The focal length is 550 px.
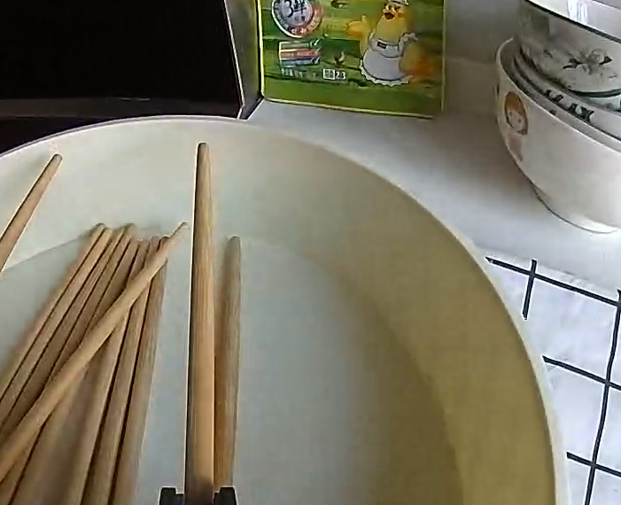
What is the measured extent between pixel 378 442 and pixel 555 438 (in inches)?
2.87

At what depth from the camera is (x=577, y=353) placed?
8.84 inches

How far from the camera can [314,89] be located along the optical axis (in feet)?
1.204

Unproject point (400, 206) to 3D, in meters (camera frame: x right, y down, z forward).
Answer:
(0.031, -0.016, 0.186)

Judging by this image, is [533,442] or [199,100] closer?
[533,442]

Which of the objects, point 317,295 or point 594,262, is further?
point 594,262

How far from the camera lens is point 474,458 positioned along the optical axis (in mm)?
164

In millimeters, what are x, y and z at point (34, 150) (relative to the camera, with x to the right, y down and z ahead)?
(-118, -51, 217)

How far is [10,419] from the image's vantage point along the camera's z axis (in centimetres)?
17.7

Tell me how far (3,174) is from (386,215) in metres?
0.165

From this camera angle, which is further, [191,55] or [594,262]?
[191,55]

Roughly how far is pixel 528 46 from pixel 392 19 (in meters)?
0.110

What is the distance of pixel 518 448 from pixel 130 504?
0.126 meters

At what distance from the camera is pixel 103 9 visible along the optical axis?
32.3cm

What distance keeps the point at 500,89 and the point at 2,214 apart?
25.6cm

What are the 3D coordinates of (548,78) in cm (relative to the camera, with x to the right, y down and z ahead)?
(11.6, -8.8, 23.6)

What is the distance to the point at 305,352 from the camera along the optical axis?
20.5 centimetres

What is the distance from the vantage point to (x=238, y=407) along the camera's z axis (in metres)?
0.189

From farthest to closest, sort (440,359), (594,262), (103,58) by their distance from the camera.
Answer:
(103,58) > (594,262) > (440,359)

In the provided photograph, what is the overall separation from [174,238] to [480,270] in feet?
0.456

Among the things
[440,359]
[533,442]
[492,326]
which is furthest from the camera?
[440,359]

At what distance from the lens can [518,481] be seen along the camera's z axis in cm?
13.2

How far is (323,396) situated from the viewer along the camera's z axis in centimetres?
19.2
